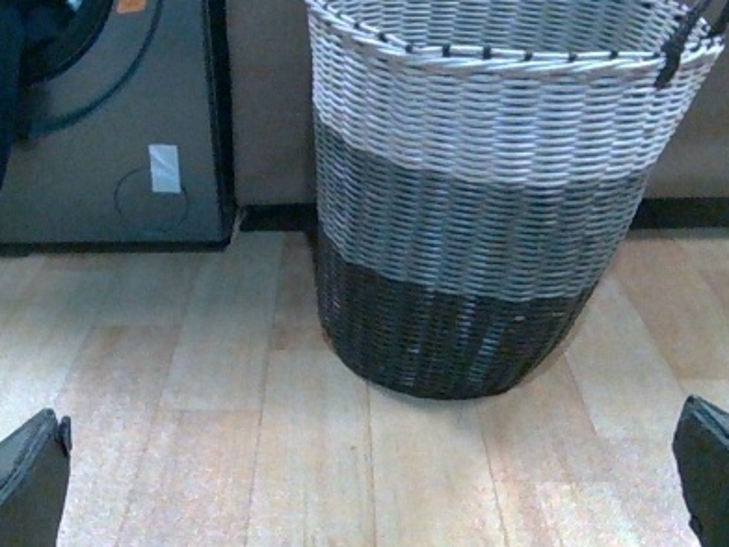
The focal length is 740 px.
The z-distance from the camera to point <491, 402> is 35 in.
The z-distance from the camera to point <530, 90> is 26 in.
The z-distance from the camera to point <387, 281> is 32 in.
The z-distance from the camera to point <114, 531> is 28 in.
